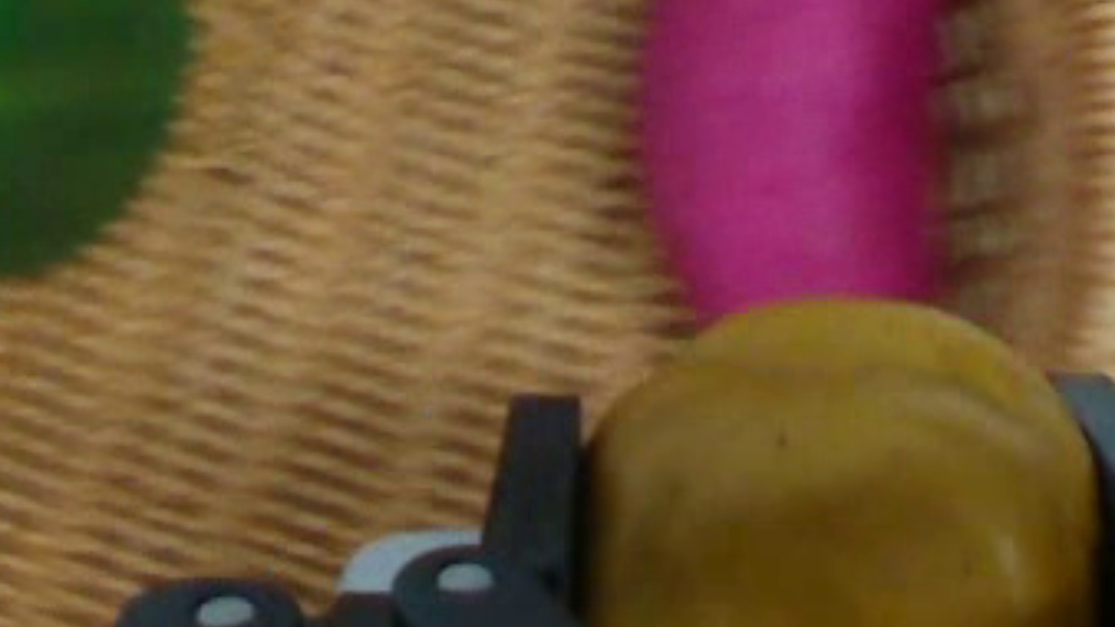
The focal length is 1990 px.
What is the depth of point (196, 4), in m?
0.352
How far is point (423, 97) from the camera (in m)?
0.344
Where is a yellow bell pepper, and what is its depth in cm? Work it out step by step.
Pixel: (849, 509)
Endpoints: (588, 547), (1096, 547)
Size in the image = 1096 - 588 = 508 px
Physical size ≈ 4.1 cm
Depth = focal length · physical size / size in the image = 1990 · 4.1 / 508 = 16.1 cm
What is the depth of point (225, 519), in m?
0.341
